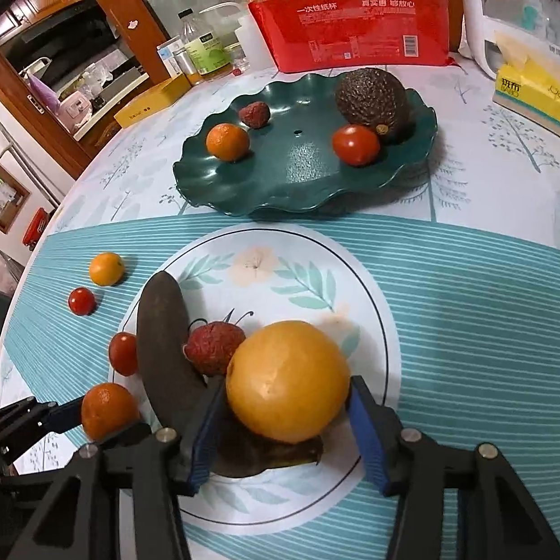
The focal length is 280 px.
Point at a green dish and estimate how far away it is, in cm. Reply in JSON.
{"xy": [292, 169], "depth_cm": 20.0}
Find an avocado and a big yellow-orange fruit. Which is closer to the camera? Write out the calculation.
Avocado: at (370, 96), depth: about 15.1 cm
Big yellow-orange fruit: at (287, 377), depth: about 9.6 cm
Compare the depths: 9.6 < 15.1
Closer to the camera: big yellow-orange fruit
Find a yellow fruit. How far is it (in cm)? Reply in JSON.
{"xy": [107, 267], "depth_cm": 19.7}
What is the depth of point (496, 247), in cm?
13.3
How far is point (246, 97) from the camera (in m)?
0.254
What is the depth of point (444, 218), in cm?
15.2
